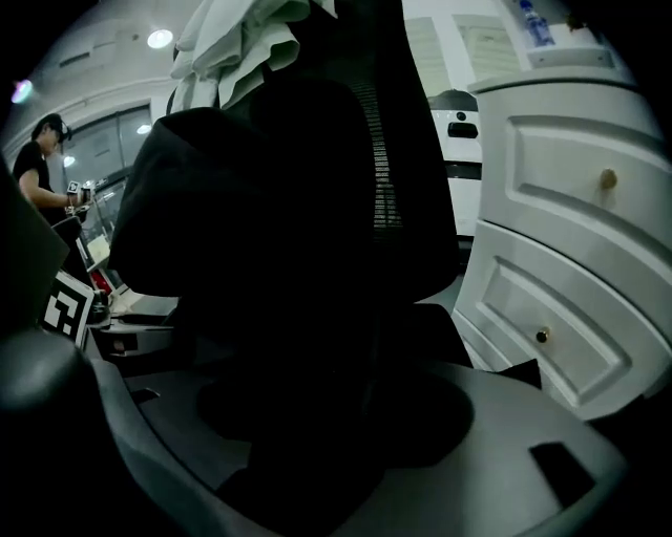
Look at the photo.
measured depth of the surface at (462, 158) (mm) ... 530
measured depth of the surface at (480, 258) (mm) ... 208
true distance the surface at (462, 158) to the surface at (480, 258) (mm) ... 718
